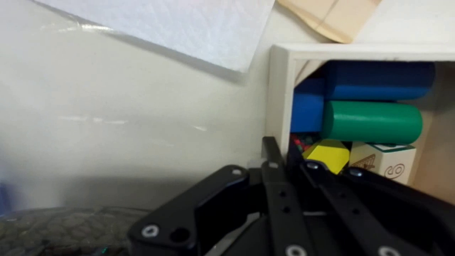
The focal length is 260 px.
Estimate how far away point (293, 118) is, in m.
0.17
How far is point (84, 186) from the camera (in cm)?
22.9
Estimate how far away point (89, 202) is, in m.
0.23
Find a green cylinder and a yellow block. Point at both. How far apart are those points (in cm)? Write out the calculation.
Green cylinder: pixel (359, 121), depth ≈ 16.2 cm
Yellow block: pixel (329, 152), depth ≈ 18.4 cm
Offset across the image ≈ 2.4 cm
Depth offset = 18.4 − 16.2 = 2.2 cm
Straight-line distance = √(offset across the image² + depth offset²) = √(2.4² + 2.2²) = 3.3 cm
